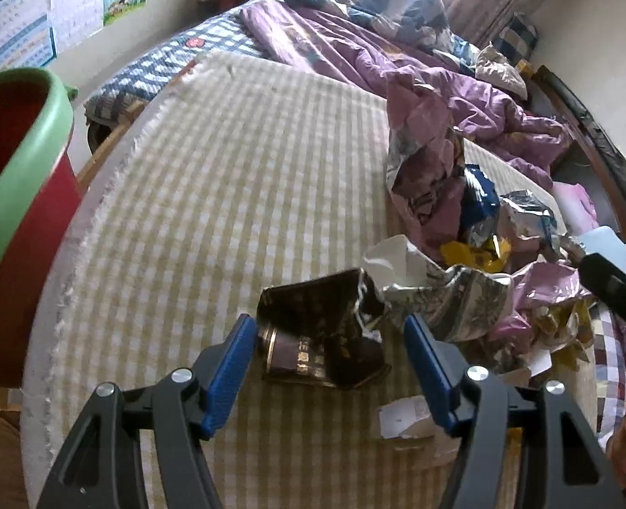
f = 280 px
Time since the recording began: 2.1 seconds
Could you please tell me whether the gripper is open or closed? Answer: It is open.
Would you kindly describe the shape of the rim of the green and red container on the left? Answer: Rounded and curved.
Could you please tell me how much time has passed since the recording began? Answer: 2.1 seconds have passed since the recording began.
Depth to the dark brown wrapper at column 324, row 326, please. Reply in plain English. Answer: The depth is 118 millimetres.
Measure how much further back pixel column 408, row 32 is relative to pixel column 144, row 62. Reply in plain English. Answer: Depth difference is 407 millimetres.
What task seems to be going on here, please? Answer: The gripper seems to be picking up crumpled wrappers from the table, perhaps to put them in a bin.
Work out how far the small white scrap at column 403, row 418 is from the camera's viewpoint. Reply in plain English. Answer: About 110 millimetres.
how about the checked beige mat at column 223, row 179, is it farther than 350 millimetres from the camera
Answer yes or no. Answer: No.
